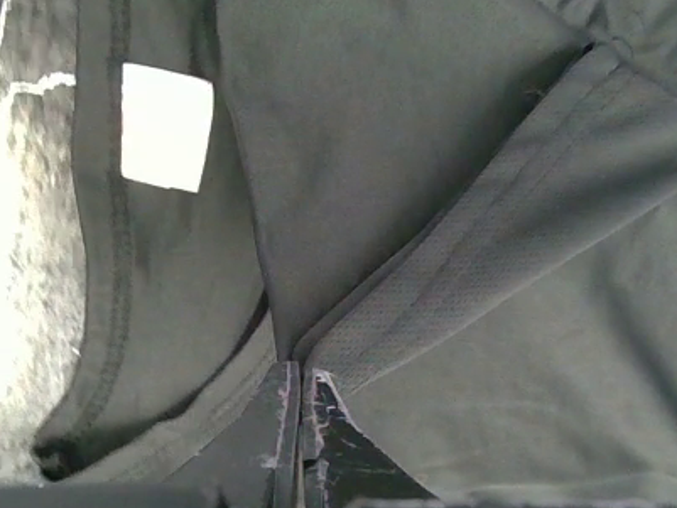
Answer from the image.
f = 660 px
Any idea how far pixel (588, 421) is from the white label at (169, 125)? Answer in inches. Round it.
about 8 in
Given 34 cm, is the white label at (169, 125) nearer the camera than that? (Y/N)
Y
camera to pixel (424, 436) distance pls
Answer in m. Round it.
about 0.25 m
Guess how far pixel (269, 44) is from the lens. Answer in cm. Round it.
about 19 cm
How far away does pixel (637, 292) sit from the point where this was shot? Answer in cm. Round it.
about 26 cm
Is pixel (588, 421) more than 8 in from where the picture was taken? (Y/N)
Y
